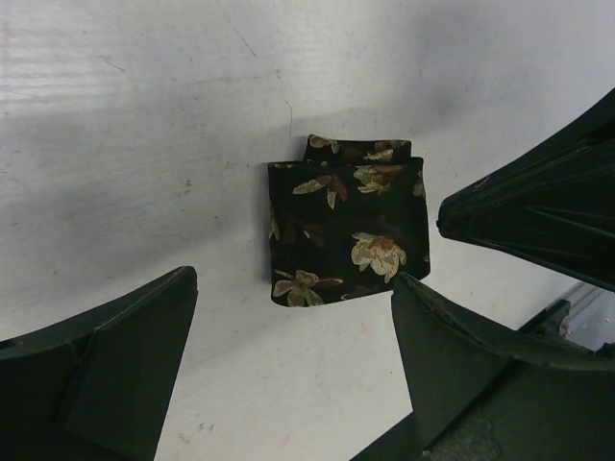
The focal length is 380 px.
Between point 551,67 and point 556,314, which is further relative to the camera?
point 556,314

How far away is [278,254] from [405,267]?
2.80 inches

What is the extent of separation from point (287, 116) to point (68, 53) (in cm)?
10.8

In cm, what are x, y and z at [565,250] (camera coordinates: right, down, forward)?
(11.3, 0.7, 16.2)

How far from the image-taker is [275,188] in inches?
7.69

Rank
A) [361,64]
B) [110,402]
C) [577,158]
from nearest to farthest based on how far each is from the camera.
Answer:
1. [110,402]
2. [577,158]
3. [361,64]

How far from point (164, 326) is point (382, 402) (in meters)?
0.27

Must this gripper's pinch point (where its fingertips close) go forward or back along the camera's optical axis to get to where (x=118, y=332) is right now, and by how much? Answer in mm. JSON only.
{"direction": "back", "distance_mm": 60}

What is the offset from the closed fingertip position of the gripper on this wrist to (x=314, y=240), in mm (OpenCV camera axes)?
(10, -14, 47)

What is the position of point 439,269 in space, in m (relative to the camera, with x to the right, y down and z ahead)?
(0.120, 0.031, 0.337)

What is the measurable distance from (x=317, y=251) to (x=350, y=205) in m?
0.03

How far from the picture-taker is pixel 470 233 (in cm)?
16.9

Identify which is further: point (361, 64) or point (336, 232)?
point (361, 64)

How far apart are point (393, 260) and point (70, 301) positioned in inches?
6.36

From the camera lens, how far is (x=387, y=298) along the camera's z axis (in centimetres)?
30.5

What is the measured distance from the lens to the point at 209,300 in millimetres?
215

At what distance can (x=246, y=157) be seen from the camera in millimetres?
208

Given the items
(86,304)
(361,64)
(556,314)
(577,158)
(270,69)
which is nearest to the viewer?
(577,158)

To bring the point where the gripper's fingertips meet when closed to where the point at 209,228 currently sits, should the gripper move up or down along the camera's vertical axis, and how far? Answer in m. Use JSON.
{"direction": "up", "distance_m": 0.021}

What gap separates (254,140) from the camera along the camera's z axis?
0.21 metres

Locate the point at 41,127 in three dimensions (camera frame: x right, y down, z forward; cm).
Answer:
(-10.9, -4.4, 15.4)

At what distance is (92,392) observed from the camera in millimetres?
79

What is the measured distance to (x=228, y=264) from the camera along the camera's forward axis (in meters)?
0.22

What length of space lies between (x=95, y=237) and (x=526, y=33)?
1.235ft

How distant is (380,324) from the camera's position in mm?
307

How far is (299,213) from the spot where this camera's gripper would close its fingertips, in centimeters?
5.3
